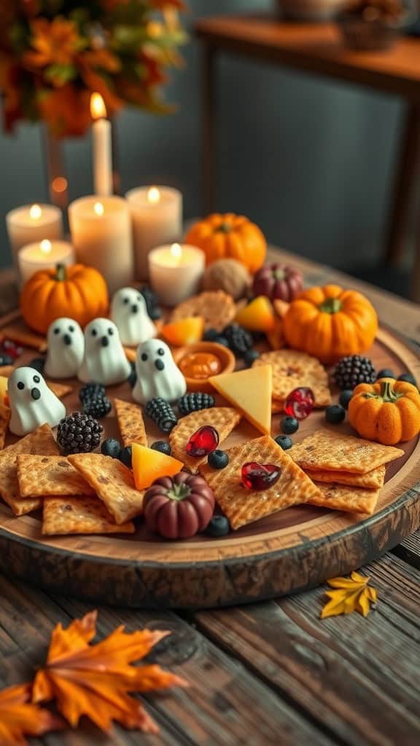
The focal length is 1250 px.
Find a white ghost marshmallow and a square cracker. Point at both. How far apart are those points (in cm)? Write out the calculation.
White ghost marshmallow: pixel (32, 402), depth ≈ 79.8 cm
Square cracker: pixel (253, 499), depth ≈ 72.6 cm
Gap in the image plane ≈ 14.9 cm
Depth gap = 79.8 - 72.6 = 7.2 cm
Total distance = sqrt(gap in the image plane^2 + depth gap^2) = sqrt(14.9^2 + 7.2^2) = 16.5 cm
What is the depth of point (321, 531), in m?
0.715
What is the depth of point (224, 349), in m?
0.884
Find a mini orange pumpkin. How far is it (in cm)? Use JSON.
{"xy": [330, 323], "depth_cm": 87.5}
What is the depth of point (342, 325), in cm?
87.2
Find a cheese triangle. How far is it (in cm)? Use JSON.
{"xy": [249, 394], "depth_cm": 81.5}
